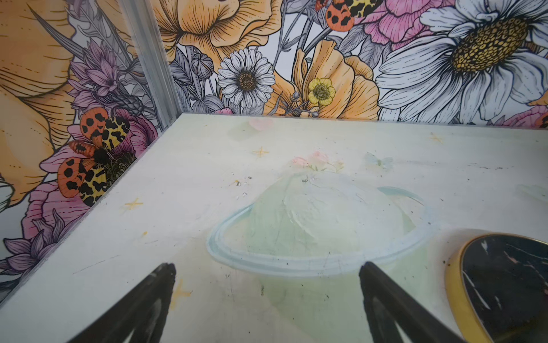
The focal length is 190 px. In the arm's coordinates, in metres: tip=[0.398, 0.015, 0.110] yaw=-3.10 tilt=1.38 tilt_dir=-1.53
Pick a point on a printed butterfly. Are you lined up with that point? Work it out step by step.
Printed butterfly: at (80, 173)
Spot straight below the gripper: (266, 337)
Offset right in the image ≈ -0.279 m
Offset up in the image ≈ 0.183 m
Image right, in the arm's axes = (cos(yaw), sin(yaw)) = (cos(-3.10), sin(-3.10)) = (-0.999, -0.042)
Image up, in the arm's axes = (-sin(yaw), cos(yaw)) = (0.042, -0.999)
Move = offset right × image right + offset up × image up = -0.279 × (-0.999, -0.042) + 0.183 × (0.042, -0.999) = (0.286, -0.171) m
Goal = tip + move = (0.398, 0.015) + (0.286, -0.171) = (0.684, -0.156) m
Distance to move = √(0.286² + (-0.171)²) = 0.333 m
Lined up (within 0.02 m)? 0.333 ≥ 0.02, so no
